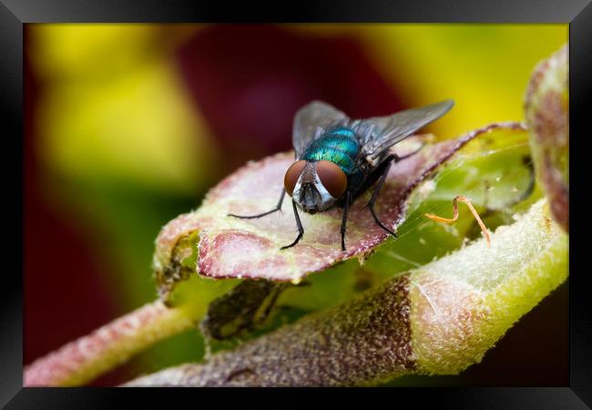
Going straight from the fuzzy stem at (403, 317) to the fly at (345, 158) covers 0.9cm.
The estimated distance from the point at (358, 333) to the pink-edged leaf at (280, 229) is 0.6cm.
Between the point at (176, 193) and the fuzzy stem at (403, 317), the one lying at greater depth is the point at (176, 193).
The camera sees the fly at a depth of 5.7cm.
